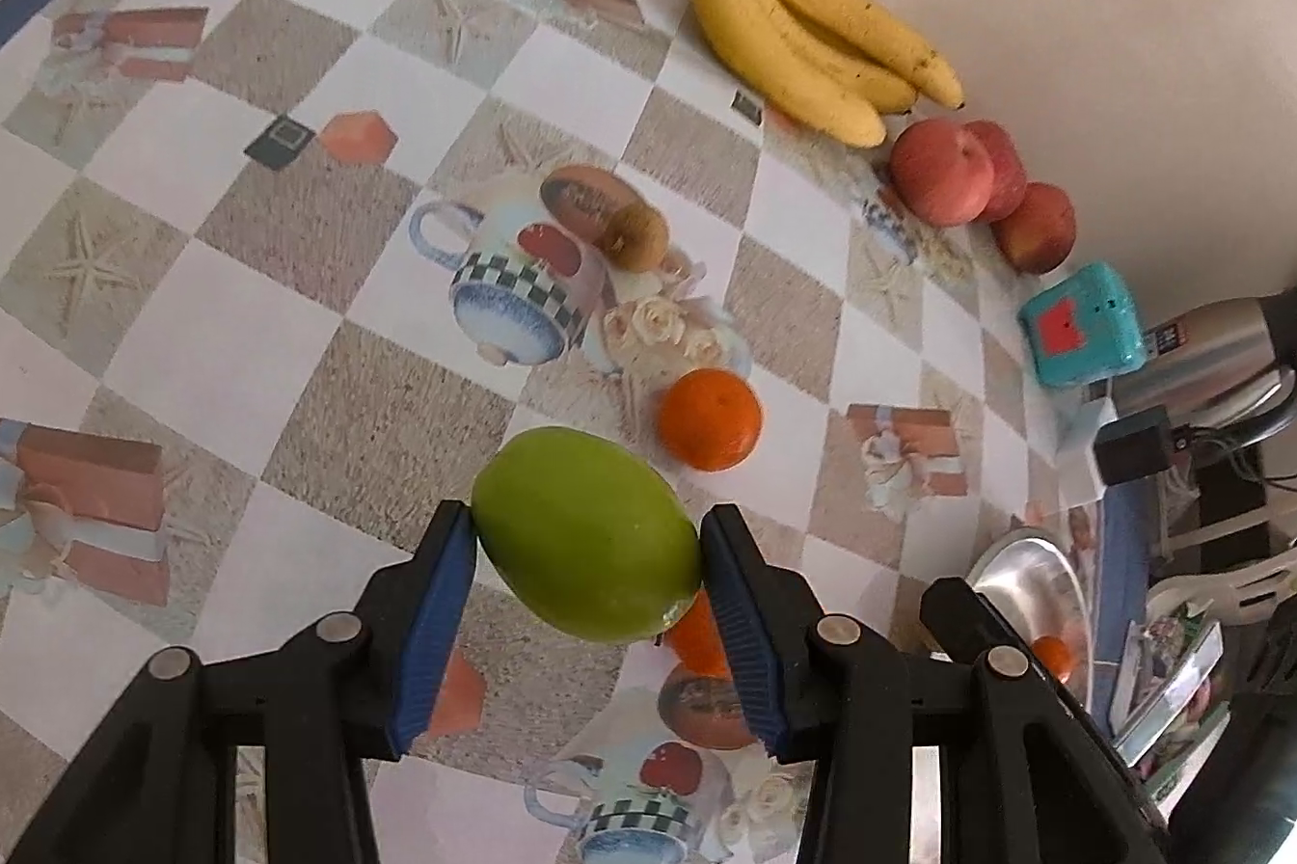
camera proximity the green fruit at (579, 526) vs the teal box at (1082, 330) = green fruit
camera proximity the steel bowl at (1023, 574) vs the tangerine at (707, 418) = tangerine
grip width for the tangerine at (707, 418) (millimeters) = 36
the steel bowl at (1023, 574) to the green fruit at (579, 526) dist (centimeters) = 32.6
